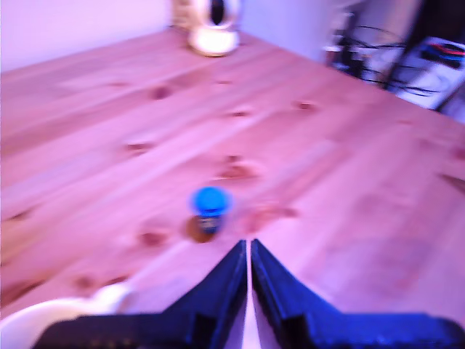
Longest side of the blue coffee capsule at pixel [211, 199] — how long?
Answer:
4.8 cm
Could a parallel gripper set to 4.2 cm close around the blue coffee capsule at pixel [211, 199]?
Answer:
yes
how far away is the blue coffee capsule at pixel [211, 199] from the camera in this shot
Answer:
31.4 cm
